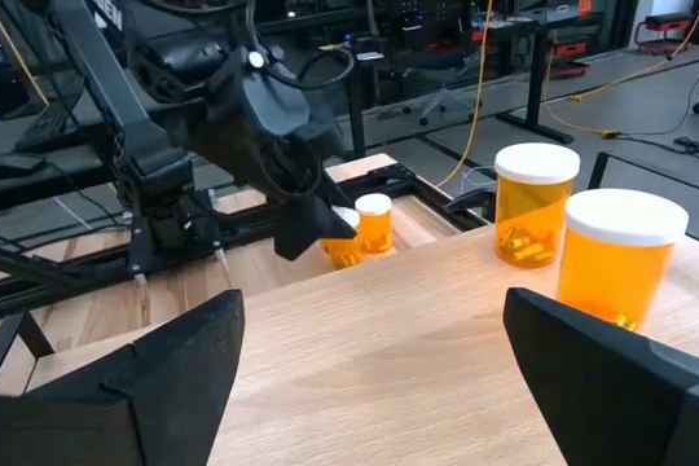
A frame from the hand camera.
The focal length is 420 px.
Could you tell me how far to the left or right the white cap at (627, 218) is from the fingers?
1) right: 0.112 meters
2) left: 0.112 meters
1)
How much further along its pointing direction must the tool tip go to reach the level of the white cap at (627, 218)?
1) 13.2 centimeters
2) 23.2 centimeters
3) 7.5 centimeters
3)
